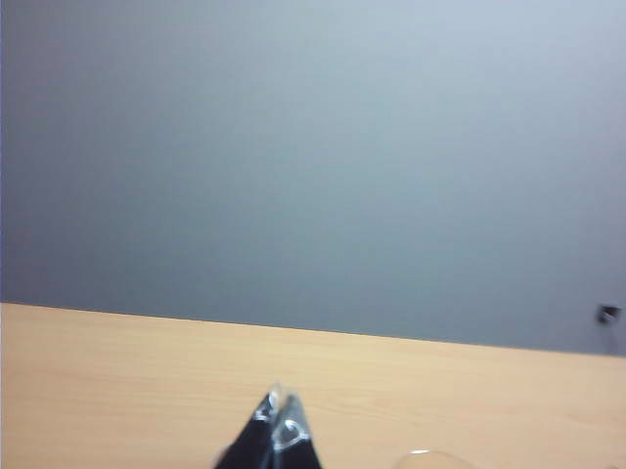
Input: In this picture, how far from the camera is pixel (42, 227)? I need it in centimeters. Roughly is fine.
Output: 182 centimeters
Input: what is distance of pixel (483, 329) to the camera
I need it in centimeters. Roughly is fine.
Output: 210 centimeters
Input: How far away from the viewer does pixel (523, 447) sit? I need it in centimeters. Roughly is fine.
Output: 59 centimeters
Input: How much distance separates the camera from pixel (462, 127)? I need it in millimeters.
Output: 1619 millimeters
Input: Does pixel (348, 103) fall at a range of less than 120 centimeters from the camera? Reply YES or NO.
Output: NO
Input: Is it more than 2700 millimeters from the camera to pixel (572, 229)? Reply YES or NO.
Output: NO
